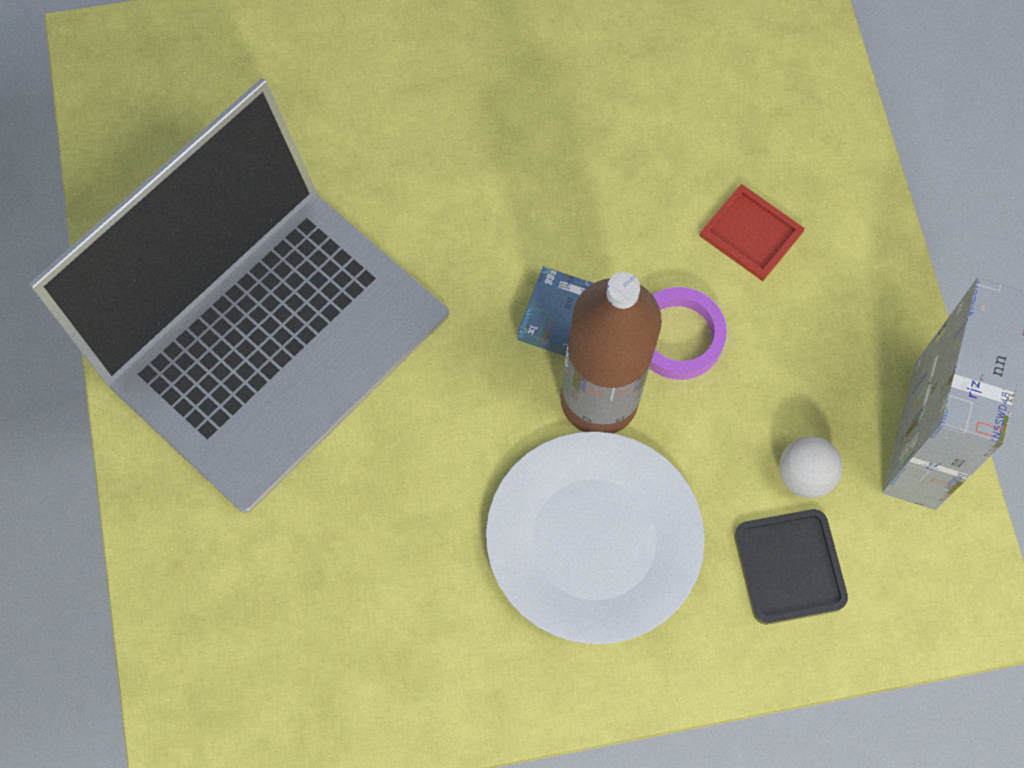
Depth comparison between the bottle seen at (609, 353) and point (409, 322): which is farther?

Point (409, 322)

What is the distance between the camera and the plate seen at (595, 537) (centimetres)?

About 173 cm

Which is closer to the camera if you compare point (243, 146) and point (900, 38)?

Point (243, 146)

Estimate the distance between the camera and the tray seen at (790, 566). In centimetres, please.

About 172 cm

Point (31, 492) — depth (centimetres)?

About 268 cm

